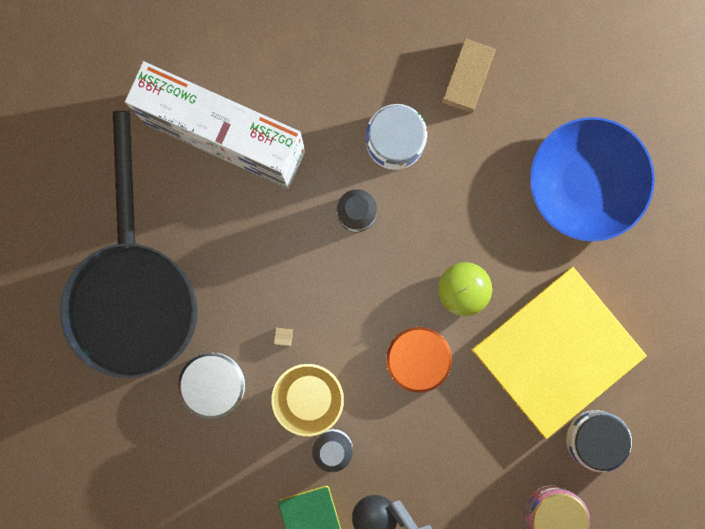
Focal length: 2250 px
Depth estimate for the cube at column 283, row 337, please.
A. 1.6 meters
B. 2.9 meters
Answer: B
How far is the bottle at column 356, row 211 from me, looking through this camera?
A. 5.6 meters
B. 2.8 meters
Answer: B
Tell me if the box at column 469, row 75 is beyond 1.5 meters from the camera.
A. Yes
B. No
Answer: A
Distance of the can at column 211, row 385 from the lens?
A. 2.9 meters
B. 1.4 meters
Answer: A
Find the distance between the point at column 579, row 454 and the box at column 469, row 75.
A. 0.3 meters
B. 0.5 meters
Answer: B
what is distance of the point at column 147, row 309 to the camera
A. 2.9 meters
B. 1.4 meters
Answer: A
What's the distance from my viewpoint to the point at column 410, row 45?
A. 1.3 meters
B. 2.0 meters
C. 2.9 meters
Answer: C
